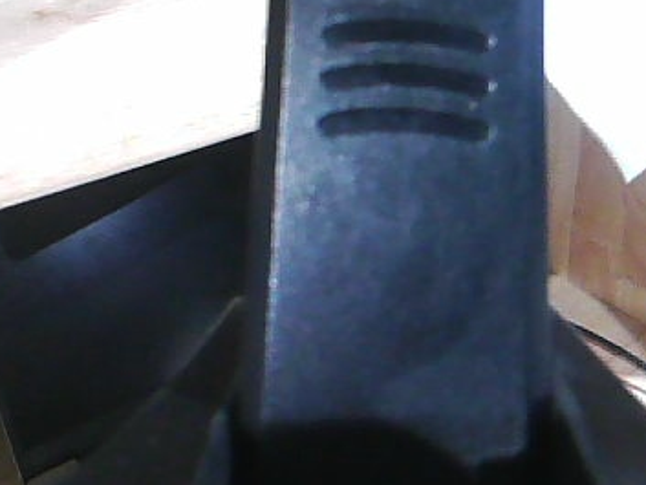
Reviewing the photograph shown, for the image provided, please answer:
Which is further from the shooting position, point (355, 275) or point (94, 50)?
point (94, 50)

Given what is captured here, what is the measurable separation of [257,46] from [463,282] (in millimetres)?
276

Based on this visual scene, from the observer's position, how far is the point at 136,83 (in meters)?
0.320

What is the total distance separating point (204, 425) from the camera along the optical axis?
0.084 meters

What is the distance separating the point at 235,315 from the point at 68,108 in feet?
0.713

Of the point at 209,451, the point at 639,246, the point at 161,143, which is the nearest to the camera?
the point at 209,451

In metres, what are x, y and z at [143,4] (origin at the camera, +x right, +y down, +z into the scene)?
(-0.081, -0.106, 0.401)

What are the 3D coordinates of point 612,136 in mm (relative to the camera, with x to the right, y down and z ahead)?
(110, -40, 334)

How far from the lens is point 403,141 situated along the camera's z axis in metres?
0.095

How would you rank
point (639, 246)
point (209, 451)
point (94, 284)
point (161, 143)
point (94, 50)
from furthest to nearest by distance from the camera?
point (639, 246) > point (94, 284) > point (94, 50) > point (161, 143) > point (209, 451)

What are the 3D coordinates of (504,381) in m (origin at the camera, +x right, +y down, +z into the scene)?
(0.017, 0.013, 0.088)

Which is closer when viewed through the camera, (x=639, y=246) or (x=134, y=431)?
(x=134, y=431)

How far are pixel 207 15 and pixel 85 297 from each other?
270 millimetres

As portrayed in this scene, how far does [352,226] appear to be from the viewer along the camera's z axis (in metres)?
0.093

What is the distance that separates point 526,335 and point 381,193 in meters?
0.020

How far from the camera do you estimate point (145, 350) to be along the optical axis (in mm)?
632

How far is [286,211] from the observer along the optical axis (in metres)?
0.093

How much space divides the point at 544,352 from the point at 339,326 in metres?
0.020

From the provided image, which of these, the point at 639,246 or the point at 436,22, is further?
the point at 639,246

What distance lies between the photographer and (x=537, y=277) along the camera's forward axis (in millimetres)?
92

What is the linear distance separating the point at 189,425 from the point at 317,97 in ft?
0.116

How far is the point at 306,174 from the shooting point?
94 millimetres

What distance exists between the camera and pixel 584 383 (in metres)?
0.089
